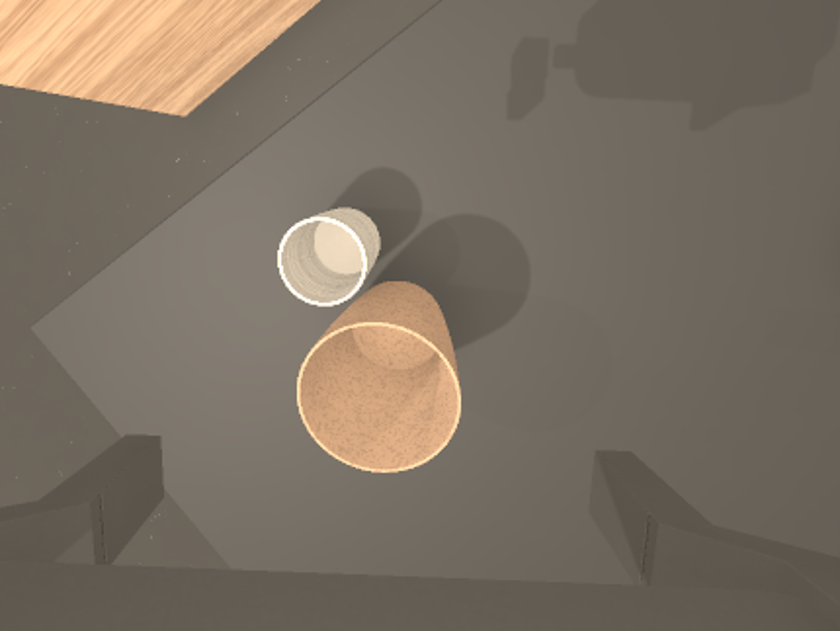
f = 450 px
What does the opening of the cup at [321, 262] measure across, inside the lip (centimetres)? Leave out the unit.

6

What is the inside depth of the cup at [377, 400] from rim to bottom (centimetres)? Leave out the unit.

12

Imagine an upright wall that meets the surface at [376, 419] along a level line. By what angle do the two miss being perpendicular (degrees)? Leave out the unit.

86

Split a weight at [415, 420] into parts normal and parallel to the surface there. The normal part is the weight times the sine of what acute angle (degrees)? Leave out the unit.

3

